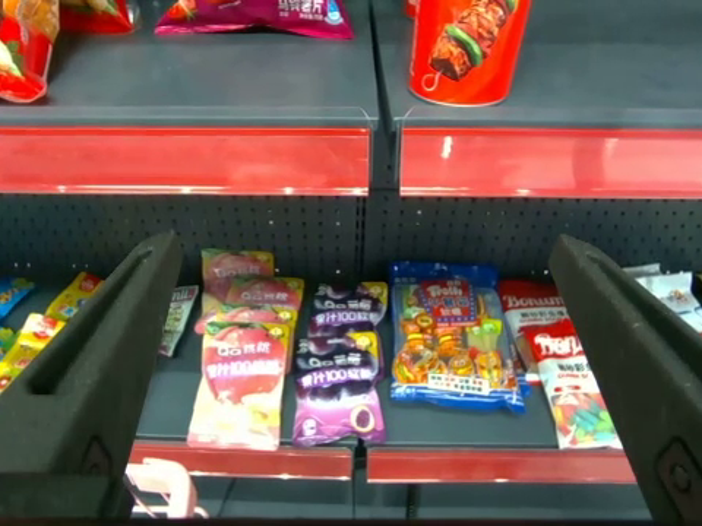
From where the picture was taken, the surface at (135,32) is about 415 millimetres away.
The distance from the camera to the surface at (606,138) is 278 millimetres.
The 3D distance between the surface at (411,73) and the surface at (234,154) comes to 129 millimetres.
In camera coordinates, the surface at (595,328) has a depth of 104 millimetres.
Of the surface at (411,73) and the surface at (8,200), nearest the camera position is the surface at (411,73).
